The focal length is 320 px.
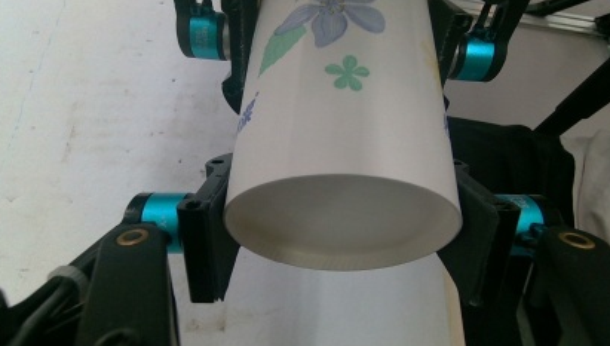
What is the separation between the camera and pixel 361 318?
0.654 ft

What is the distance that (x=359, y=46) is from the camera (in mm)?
71

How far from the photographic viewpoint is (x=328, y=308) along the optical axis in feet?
0.657

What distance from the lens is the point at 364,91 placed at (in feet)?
0.216

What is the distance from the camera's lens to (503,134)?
15.75 inches

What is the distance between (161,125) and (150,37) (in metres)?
0.084

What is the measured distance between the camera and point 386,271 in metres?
0.211

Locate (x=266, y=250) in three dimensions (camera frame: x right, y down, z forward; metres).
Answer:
(-0.011, 0.021, 0.088)

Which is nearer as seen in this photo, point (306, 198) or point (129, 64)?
point (306, 198)

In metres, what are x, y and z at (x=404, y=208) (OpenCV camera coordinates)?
(0.022, 0.008, 0.071)

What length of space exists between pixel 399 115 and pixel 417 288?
6.91 inches

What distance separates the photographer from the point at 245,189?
0.067 metres

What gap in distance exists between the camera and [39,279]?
0.192 metres

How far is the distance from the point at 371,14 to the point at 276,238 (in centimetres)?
6.0

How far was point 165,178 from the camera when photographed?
0.725 feet

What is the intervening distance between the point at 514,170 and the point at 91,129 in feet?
1.392

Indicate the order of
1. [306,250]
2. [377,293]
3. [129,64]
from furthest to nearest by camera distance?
[129,64], [377,293], [306,250]

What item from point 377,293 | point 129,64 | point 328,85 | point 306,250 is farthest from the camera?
point 129,64

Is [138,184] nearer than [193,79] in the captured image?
Yes

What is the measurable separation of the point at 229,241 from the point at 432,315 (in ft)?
0.556

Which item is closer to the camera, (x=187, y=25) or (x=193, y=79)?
(x=187, y=25)

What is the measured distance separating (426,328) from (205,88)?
22.9cm

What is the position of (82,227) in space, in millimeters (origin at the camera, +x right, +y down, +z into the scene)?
(-143, 35, 205)
